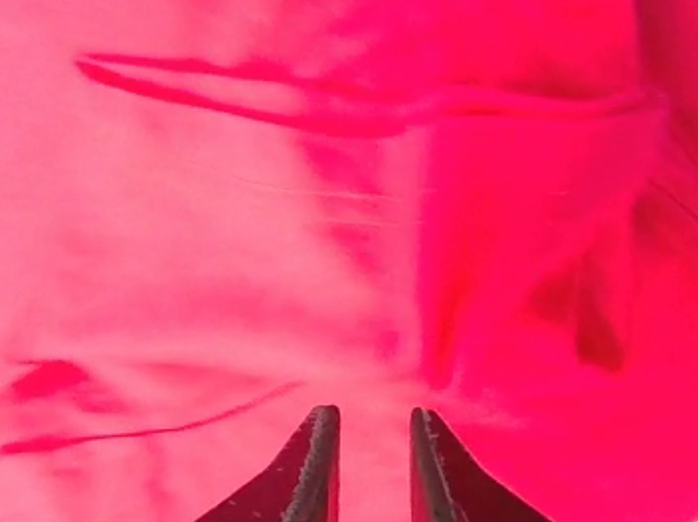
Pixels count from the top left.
<question>For the next grasp on the cloth @ column 258, row 89, shift left or shift right?
[A] left [B] right</question>
<answer>A</answer>
